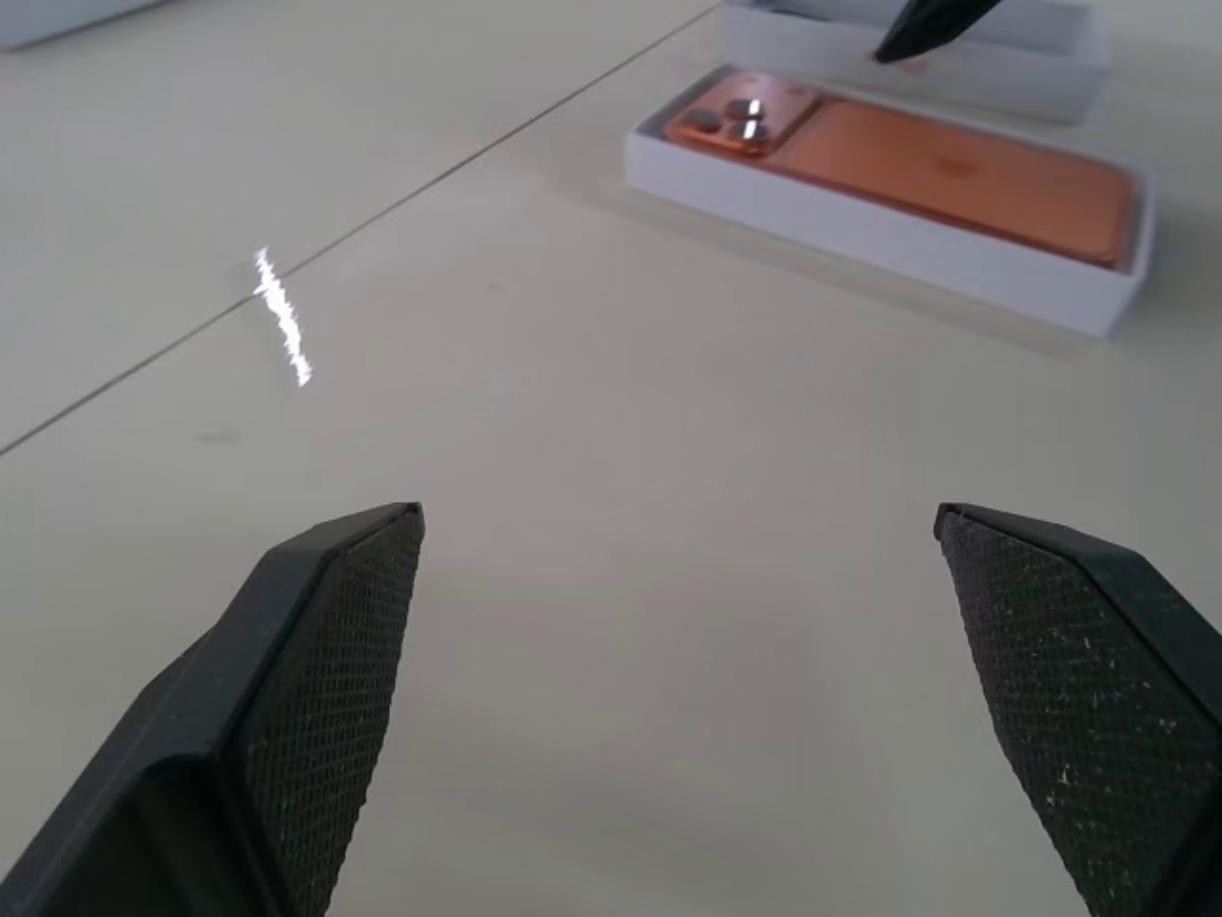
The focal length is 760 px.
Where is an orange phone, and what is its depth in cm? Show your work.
Pixel: (923, 169)
Edge pixels: (696, 101), (1129, 221)
Apparent size = √((1129 − 696)² + (221 − 101)²) = 449 px
Physical size ≈ 16.0 cm
Distance from the camera = focal length × physical size / apparent size = 760 × 16.0 / 449 = 27.1 cm
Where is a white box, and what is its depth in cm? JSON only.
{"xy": [898, 243], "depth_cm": 25.3}
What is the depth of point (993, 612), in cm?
8.7
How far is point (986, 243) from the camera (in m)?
0.238
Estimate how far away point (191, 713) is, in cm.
5.8
